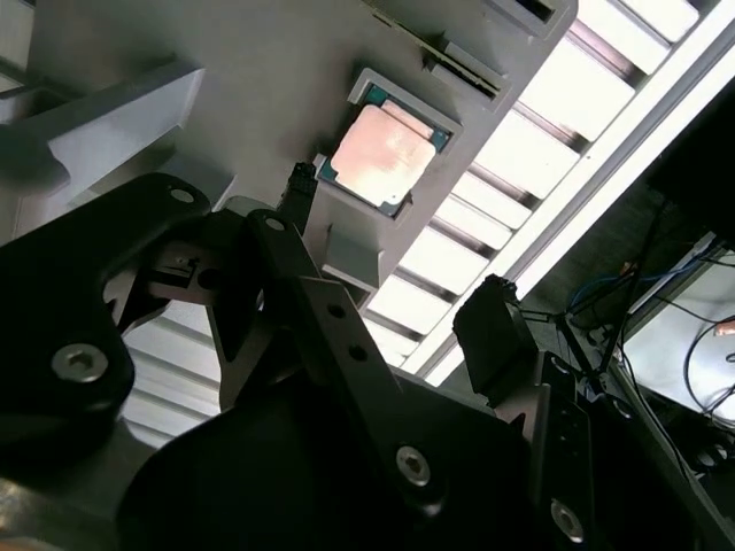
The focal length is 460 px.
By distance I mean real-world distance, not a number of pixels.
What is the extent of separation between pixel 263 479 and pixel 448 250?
0.237 m

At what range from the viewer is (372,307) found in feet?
1.012

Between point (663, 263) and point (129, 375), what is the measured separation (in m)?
1.361

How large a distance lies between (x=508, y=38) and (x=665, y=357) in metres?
1.366

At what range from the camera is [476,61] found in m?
0.199

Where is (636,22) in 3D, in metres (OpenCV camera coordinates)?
(0.129, -0.120, 0.215)

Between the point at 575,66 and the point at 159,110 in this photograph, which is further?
the point at 575,66

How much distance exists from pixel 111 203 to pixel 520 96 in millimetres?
209

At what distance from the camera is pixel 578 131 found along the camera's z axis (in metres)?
0.244

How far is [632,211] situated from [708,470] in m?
1.163

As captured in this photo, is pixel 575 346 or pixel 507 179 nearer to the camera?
pixel 507 179

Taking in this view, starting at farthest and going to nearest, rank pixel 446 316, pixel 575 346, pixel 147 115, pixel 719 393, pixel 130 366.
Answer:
pixel 719 393 > pixel 575 346 > pixel 446 316 > pixel 147 115 > pixel 130 366

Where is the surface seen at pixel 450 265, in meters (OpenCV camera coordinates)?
(0.054, -0.005, 0.290)

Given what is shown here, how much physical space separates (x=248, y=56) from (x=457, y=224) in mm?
146

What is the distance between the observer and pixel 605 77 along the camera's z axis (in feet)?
0.748

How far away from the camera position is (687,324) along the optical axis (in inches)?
47.52

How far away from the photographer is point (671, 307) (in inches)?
46.30

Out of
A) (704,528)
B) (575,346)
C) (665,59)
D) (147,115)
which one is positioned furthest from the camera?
(575,346)

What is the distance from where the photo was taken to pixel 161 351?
331mm

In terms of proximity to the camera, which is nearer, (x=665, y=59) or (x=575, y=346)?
(x=665, y=59)

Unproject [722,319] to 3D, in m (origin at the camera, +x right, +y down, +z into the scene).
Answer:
(0.950, 0.123, 1.197)

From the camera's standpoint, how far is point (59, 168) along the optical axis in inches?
4.58

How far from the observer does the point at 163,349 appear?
1.083 feet
